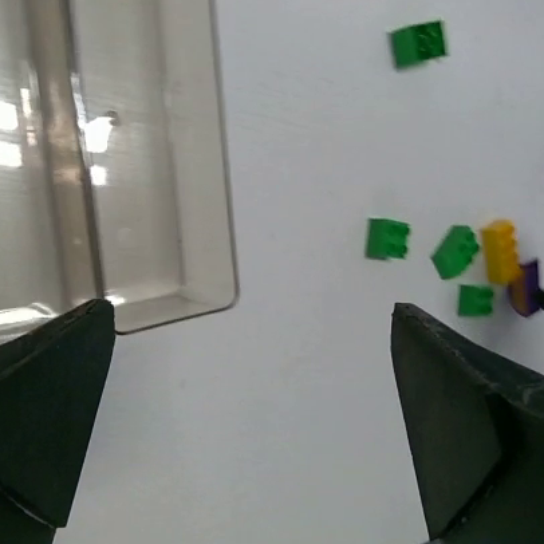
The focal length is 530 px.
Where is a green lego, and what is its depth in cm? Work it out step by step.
Pixel: (387, 235)
Edge pixels: (367, 237), (407, 241)
Span in the image = √((407 − 367)² + (241 − 237)²) = 40 px
Actual span ≈ 3.5 cm
Depth = focal length × actual span / span in the image = 530 × 3.5 / 40 = 46.4 cm
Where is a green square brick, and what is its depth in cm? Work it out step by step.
Pixel: (476, 296)
Edge pixels: (458, 301), (492, 301)
Span in the image = 492 − 458 = 34 px
Actual span ≈ 3.7 cm
Depth = focal length × actual span / span in the image = 530 × 3.7 / 34 = 57.7 cm
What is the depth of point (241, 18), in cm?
36.2
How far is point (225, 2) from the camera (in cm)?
35.3
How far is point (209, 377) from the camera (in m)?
0.36
